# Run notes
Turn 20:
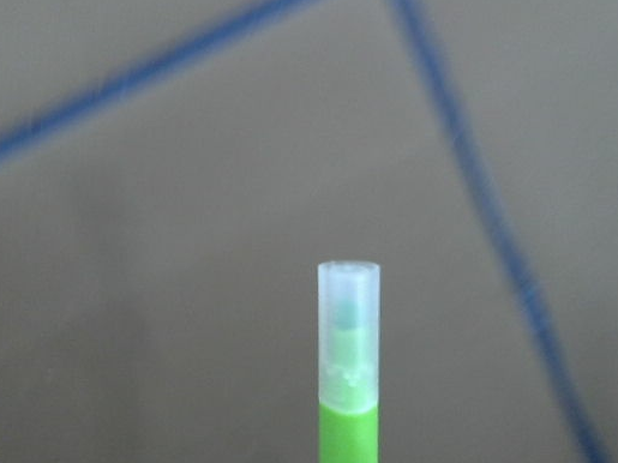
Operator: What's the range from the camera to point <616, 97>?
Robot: 9.7 in.
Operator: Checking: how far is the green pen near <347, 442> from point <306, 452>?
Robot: 4.9 in.
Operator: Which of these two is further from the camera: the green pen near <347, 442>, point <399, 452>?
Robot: Point <399, 452>.
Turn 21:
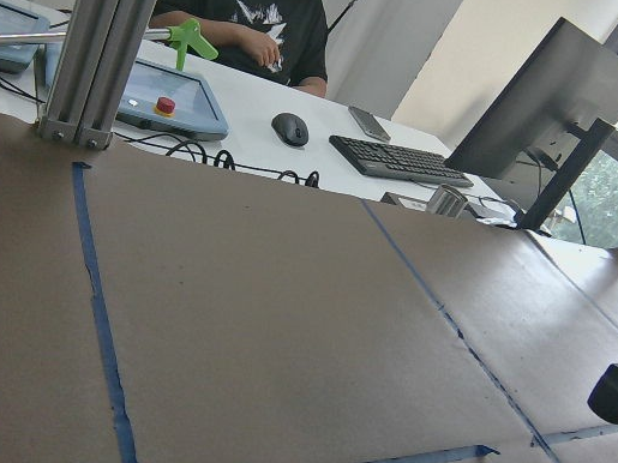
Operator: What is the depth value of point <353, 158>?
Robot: 48.2 in.
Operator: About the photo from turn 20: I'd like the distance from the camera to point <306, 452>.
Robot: 10.2 in.
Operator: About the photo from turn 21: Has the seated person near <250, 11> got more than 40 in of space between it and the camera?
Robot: Yes.
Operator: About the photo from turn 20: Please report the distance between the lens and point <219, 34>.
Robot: 9.3 in.
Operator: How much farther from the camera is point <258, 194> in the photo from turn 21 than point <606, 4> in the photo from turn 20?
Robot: 17.1 in.
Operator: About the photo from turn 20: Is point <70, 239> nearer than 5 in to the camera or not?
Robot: No.
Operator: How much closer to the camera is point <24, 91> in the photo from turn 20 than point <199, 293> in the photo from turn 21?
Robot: 9.8 in.
